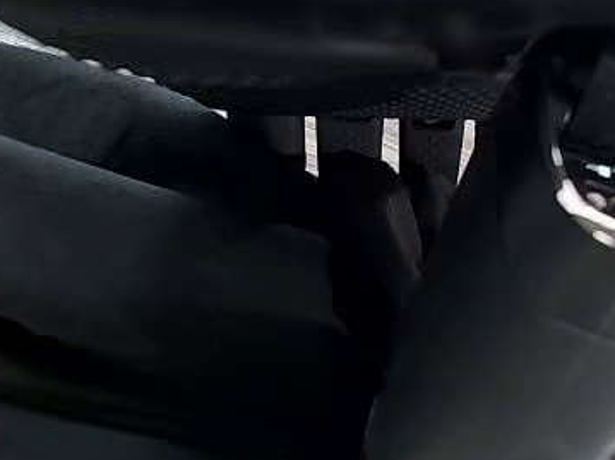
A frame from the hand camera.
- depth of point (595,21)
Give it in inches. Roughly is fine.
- 2 in
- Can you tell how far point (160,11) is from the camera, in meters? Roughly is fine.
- 0.06 m
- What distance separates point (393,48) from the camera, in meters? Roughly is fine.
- 0.06 m
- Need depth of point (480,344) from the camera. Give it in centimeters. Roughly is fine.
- 6 cm
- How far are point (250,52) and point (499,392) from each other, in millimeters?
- 53 mm
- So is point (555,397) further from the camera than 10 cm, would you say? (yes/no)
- No
